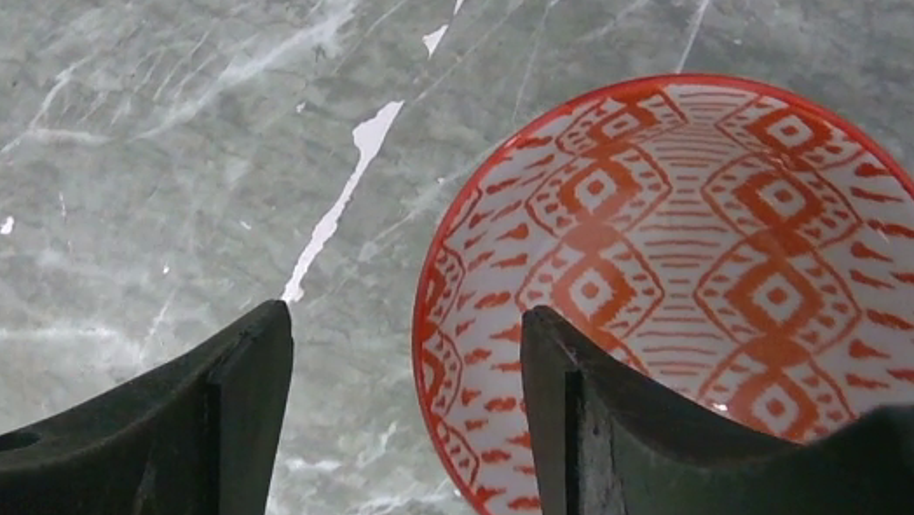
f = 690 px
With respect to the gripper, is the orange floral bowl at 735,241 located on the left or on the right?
The orange floral bowl at 735,241 is positioned to the gripper's right.
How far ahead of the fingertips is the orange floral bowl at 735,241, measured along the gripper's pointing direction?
The approach depth from the fingertips to the orange floral bowl at 735,241 is about 3 cm.
